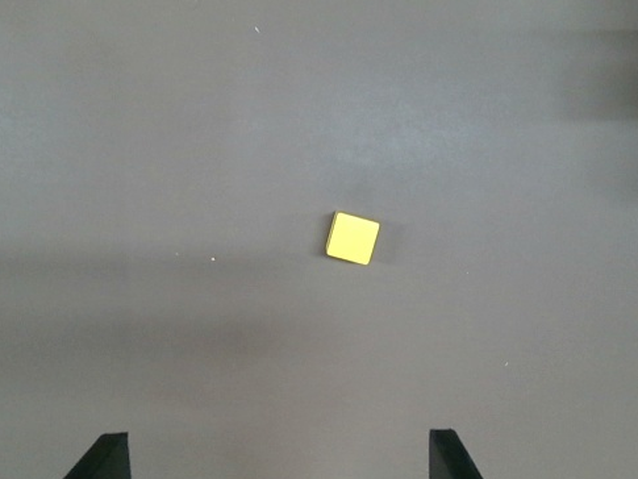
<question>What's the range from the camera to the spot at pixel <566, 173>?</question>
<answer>approx. 60.7 cm</answer>
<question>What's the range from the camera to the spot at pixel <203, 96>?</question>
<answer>approx. 59.7 cm</answer>
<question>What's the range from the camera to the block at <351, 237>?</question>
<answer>approx. 59.2 cm</answer>
